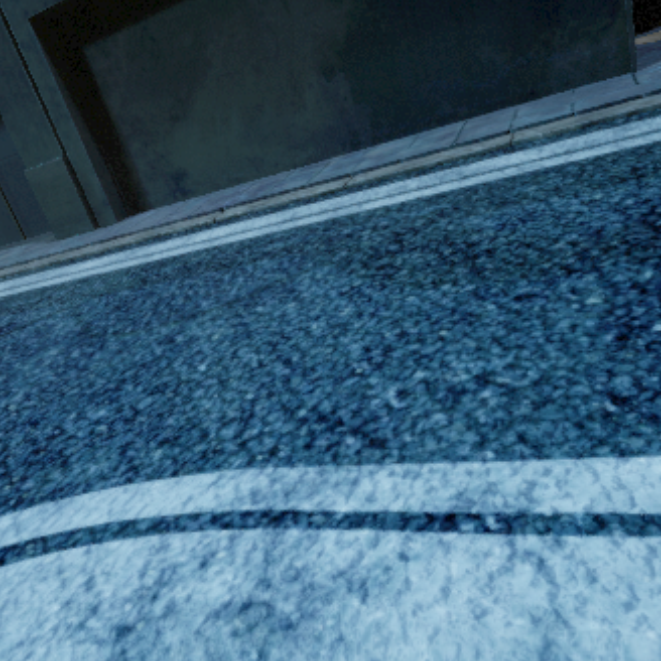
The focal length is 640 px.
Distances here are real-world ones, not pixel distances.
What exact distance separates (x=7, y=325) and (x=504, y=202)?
358 centimetres

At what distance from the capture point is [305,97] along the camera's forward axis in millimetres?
6268

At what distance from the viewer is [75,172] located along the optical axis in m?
7.13

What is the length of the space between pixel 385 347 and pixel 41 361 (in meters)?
2.20

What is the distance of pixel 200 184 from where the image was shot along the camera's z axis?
6989mm

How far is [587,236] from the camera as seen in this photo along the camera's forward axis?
9.35 feet

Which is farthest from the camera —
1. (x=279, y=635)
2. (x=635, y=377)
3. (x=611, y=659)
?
(x=635, y=377)

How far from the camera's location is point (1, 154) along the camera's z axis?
8244 mm

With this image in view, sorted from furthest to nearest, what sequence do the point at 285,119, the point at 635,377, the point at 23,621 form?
the point at 285,119
the point at 635,377
the point at 23,621

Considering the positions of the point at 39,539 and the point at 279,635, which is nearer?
the point at 279,635

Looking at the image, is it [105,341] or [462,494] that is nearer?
[462,494]

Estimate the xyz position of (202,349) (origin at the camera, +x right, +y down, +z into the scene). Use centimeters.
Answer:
(-61, 10, 299)

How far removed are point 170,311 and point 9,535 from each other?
1891 millimetres

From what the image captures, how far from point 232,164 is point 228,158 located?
7 centimetres

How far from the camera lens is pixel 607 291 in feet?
7.72

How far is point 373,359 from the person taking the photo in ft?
7.83

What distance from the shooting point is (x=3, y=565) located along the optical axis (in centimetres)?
184

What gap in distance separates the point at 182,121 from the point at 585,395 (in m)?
5.86

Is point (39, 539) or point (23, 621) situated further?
point (39, 539)

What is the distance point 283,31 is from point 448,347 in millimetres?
4737

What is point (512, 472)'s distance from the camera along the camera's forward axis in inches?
63.8

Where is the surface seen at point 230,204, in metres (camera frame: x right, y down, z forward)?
(-0.95, -1.15, 5.96)

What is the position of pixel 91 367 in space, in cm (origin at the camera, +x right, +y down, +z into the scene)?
(-125, 20, 322)
